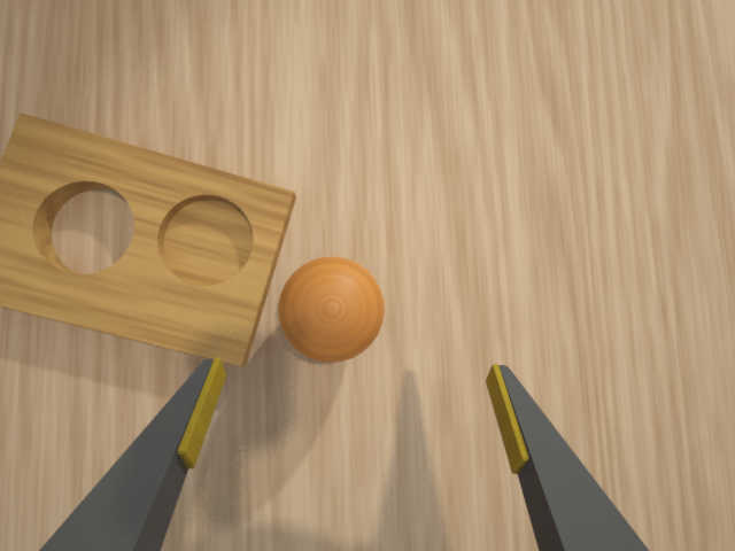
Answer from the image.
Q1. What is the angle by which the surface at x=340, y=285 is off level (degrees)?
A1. Approximately 25°.

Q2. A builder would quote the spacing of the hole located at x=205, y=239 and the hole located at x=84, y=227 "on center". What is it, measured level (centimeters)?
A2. Approximately 5 centimeters.

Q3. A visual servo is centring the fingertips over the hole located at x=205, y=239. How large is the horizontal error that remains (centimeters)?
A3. Approximately 8 centimeters.

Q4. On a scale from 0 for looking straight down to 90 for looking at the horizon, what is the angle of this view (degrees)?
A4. Approximately 8°.

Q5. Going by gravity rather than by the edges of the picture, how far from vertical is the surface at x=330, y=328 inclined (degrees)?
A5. Approximately 69°.

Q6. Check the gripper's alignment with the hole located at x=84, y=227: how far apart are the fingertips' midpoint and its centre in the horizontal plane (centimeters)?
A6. Approximately 12 centimeters.

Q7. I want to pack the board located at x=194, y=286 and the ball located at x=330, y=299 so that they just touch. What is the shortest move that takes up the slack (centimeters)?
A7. Approximately 1 centimeter.

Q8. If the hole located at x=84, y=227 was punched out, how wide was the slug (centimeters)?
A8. Approximately 4 centimeters.

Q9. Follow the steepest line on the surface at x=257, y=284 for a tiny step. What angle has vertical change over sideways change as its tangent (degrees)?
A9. Approximately 1°.

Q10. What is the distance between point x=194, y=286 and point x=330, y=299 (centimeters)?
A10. Approximately 7 centimeters.

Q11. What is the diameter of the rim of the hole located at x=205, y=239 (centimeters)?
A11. Approximately 4 centimeters.

